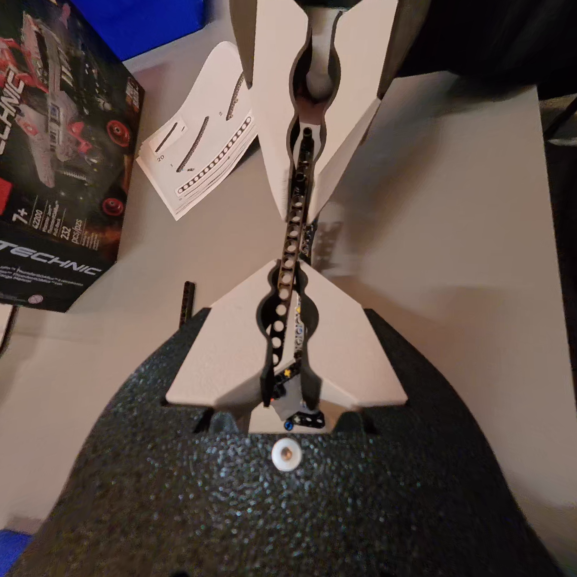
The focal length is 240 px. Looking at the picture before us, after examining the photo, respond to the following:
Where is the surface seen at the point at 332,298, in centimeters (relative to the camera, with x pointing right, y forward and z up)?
(1.9, 10.2, -0.4)

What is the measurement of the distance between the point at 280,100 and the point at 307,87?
0.07m

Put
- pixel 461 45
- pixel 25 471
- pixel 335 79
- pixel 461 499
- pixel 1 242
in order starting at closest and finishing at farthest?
1. pixel 461 499
2. pixel 335 79
3. pixel 461 45
4. pixel 1 242
5. pixel 25 471

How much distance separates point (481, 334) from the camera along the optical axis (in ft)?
0.60

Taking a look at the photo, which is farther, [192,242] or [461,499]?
[192,242]

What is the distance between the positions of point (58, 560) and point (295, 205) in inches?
5.04

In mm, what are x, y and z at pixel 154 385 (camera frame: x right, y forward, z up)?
(-37, 67, -27)

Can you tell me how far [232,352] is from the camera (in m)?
0.08

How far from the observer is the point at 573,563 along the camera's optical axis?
146mm

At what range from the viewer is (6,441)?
274mm

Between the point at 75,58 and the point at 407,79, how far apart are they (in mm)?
349

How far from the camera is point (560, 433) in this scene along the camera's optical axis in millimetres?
161

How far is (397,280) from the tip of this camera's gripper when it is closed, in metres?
0.11

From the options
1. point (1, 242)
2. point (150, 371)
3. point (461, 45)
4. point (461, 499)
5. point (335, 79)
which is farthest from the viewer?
point (1, 242)

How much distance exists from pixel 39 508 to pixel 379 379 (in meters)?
0.38

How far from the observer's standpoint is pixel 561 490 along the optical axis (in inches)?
6.07

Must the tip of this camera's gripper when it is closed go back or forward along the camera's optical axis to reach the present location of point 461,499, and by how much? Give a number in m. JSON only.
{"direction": "back", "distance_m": 0.108}

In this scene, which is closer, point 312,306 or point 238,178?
point 312,306

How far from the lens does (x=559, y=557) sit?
0.15 metres

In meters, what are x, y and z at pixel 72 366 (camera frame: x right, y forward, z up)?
(-0.245, 0.275, -0.088)

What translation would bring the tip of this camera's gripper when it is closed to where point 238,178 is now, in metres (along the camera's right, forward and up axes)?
(-0.056, 0.122, 0.110)

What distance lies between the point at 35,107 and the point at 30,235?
0.12 metres

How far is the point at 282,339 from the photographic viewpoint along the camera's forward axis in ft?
0.36

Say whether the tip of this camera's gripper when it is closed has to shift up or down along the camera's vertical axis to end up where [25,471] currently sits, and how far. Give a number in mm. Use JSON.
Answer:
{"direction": "down", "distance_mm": 210}

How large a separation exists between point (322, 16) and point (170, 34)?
369mm

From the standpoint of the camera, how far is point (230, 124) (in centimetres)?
27.7
